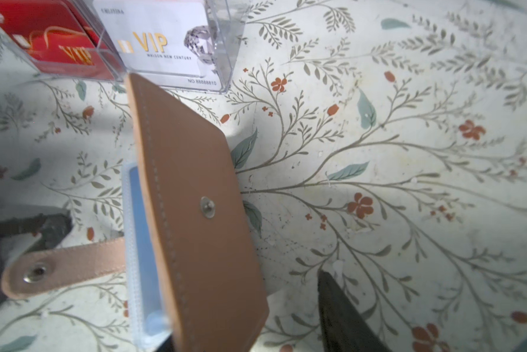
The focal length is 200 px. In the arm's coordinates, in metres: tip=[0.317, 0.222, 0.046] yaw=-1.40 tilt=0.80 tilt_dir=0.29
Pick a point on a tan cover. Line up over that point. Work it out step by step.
Tan cover: pixel (211, 284)
Going straight down, the gripper lands at: (277, 272)
Gap right in the picture ≈ -0.020 m
Gap up in the picture ≈ 0.003 m
Picture right, in the arm's axes = (cos(yaw), sin(yaw)) = (cos(-1.40), sin(-1.40)) = (0.170, -0.985)
Picture up, in the arm's axes = (-sin(yaw), cos(yaw)) = (0.985, 0.170)
Move = gap right · picture right + gap up · picture up = -0.020 · (0.170, -0.985) + 0.003 · (0.985, 0.170) = (0.000, 0.020) m
New position = tip + move = (0.317, 0.222) + (0.000, 0.020) = (0.317, 0.242) m
Length of the move = √(0.000² + 0.020²) = 0.02000 m
Lined up to begin with (within 0.02 m)? 0.02000 ≥ 0.02, so no
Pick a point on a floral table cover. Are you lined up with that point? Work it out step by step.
Floral table cover: pixel (391, 118)
Going straight down, the gripper lands at: (277, 272)
Gap right in the picture ≈ 0.084 m
Gap up in the picture ≈ 0.096 m
Picture right, in the arm's axes = (cos(yaw), sin(yaw)) = (cos(-1.40), sin(-1.40)) = (0.170, -0.985)
Picture up, in the arm's axes = (-sin(yaw), cos(yaw)) = (0.985, 0.170)
Move = gap right · picture right + gap up · picture up = 0.084 · (0.170, -0.985) + 0.096 · (0.985, 0.170) = (0.109, -0.066) m
New position = tip + move = (0.317, 0.222) + (0.109, -0.066) = (0.426, 0.156) m
Length of the move = √(0.109² + (-0.066)²) = 0.127 m
Lined up (within 0.02 m)? 0.127 ≥ 0.02, so no
